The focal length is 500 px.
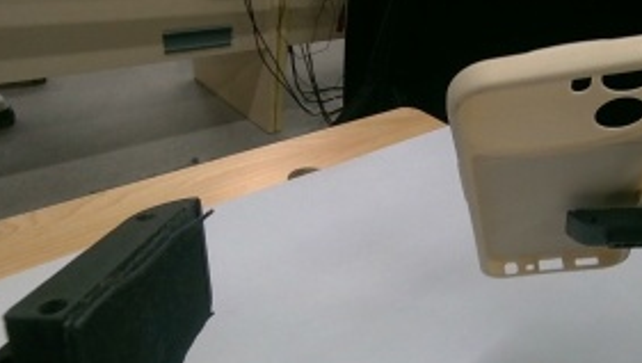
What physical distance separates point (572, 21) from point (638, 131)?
121.8 cm

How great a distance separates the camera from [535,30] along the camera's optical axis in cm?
130.3

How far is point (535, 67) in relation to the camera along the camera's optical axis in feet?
0.503

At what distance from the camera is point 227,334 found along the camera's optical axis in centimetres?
33.6

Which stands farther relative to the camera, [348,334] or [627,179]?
[348,334]

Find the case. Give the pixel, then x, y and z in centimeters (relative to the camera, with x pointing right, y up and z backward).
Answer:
(570,167), at (10.8, 0.6, -20.4)

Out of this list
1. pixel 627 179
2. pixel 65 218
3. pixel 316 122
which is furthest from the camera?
pixel 316 122

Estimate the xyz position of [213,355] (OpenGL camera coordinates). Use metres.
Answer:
(-0.066, -0.110, -0.322)

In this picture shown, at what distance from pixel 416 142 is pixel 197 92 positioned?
1.662 metres

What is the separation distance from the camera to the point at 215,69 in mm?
2066

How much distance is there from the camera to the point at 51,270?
373 millimetres

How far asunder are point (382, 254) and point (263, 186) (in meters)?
0.165

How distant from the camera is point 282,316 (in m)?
0.352

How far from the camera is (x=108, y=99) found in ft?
6.498

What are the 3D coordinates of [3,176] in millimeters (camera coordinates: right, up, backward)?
(-900, 13, -1535)

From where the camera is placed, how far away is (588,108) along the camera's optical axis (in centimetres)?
17.2

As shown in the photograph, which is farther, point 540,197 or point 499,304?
point 499,304

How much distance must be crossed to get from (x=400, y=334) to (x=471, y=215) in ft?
0.452
